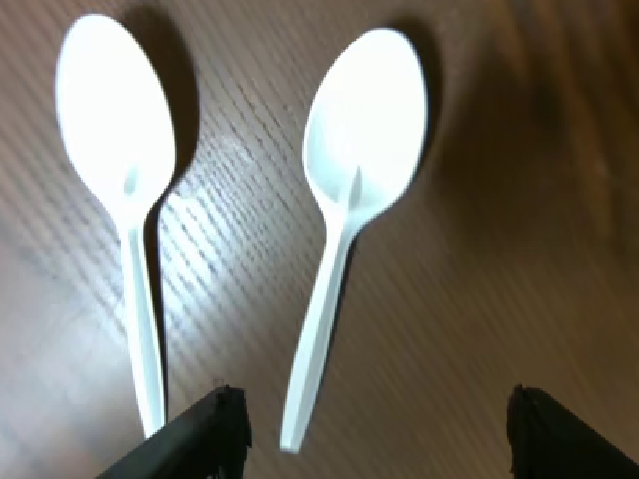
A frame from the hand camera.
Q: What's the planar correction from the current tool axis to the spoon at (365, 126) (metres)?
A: Shift 0.002 m to the left and 0.033 m up.
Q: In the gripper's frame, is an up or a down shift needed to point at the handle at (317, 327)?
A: Go down.
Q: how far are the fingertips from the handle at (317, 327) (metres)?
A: Around 0.099 m to the handle at (317, 327).
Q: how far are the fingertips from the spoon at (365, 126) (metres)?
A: Around 0.094 m to the spoon at (365, 126).
